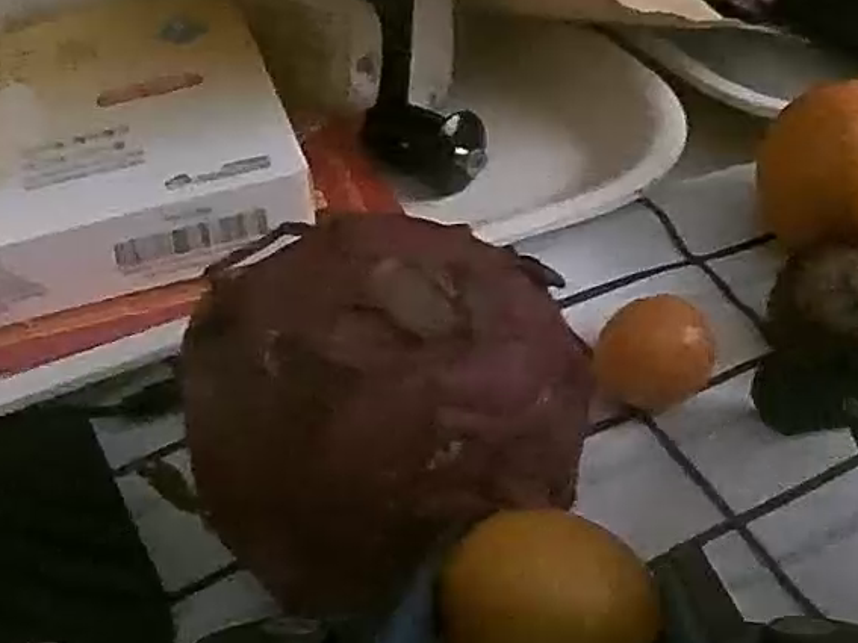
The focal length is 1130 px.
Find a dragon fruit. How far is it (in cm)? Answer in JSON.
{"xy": [388, 407], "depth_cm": 17.8}
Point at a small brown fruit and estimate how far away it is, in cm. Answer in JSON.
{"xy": [826, 294], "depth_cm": 27.5}
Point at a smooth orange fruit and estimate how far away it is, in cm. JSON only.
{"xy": [550, 607], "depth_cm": 13.6}
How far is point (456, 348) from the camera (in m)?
0.18
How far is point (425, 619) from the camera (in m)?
0.13
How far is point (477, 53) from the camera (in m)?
0.37
